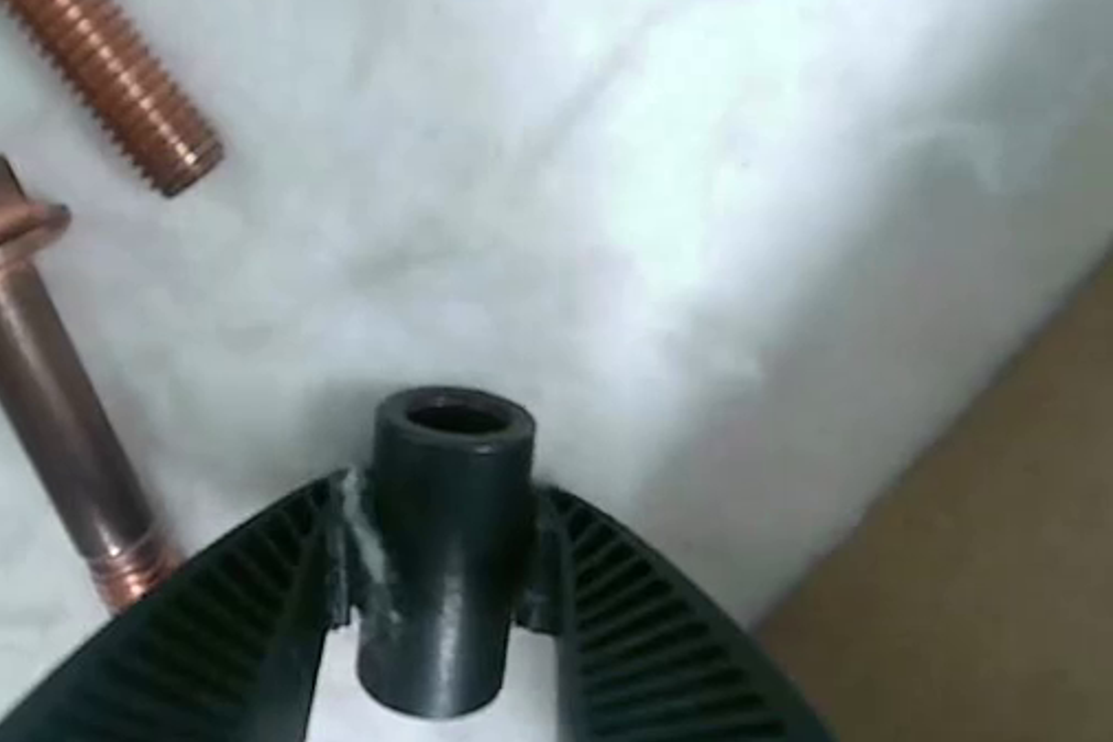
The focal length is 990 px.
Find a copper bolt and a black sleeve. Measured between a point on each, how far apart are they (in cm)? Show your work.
Copper bolt: pixel (23, 348), depth: about 12.3 cm
Black sleeve: pixel (447, 555), depth: about 11.9 cm
Difference across the image: about 5.8 cm
Depth difference = 12.3 - 11.9 = 0.4 cm
Distance = sqrt(difference across the image^2 + depth difference^2) = sqrt(5.8^2 + 0.4^2) = 5.8 cm
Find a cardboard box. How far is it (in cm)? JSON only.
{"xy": [1001, 555], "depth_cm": 11.6}
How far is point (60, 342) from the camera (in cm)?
12.8
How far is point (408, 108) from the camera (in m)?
0.118
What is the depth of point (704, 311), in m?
0.130
